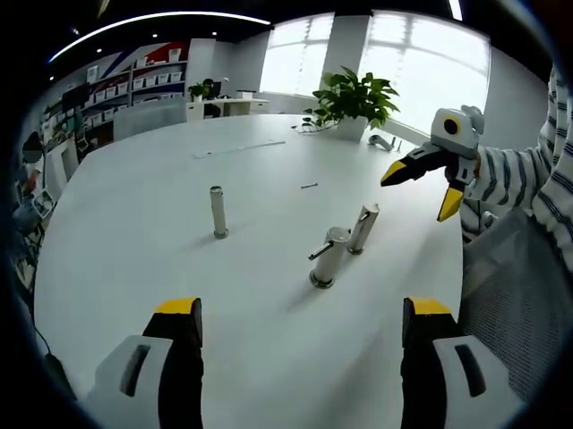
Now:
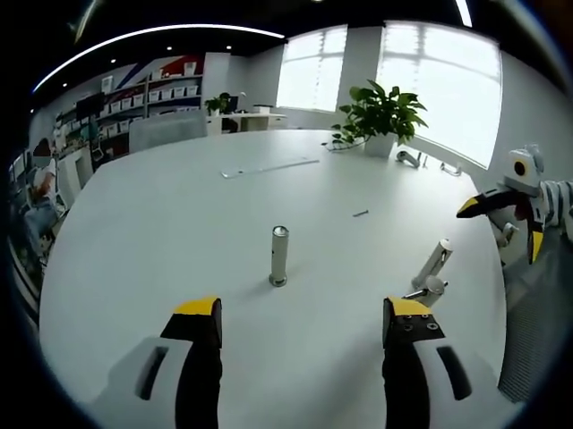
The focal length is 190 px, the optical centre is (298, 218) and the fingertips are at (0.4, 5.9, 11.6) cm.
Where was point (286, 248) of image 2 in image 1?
[222, 204]
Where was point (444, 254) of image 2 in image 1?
[366, 215]
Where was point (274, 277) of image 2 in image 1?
[217, 231]
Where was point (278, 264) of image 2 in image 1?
[219, 220]
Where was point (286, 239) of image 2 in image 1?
[221, 195]
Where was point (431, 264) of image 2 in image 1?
[358, 226]
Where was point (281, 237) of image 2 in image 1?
[215, 193]
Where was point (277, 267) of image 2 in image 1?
[219, 223]
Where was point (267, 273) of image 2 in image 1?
[214, 229]
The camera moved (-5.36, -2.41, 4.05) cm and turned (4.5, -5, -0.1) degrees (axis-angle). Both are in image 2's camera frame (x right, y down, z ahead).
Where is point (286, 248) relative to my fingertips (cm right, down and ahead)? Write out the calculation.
Same point in image 1: (222, 204)
Lens distortion: too large to triangulate
Estimated depth ≈ 15.6 cm
Right of the camera = (x - centre x) × depth / focal length = (286 - 298) × 15.6 / 190 = -1.0 cm
Down from the camera = (y - centre y) × depth / focal length = (248 - 218) × 15.6 / 190 = 2.5 cm
From the fingertips = (right, down, depth) - fingertips = (-1.0, 2.5, 15.6) - (0.4, 5.9, 11.6) = (-1.4, -3.4, 4.0) cm
Would closing now pinch that exact spot? no
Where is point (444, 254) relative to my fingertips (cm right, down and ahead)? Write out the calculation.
Same point in image 1: (366, 215)
Lens distortion: too large to triangulate
Estimated depth ≈ 14.5 cm
Right of the camera ≈ 14.4 cm
Down from the camera ≈ 3.6 cm
From the fingertips = (right, down, depth) - fingertips = (14.4, 3.6, 14.5) - (0.4, 5.9, 11.6) = (14.0, -2.3, 2.9) cm
Would closing now pinch that exact spot? no
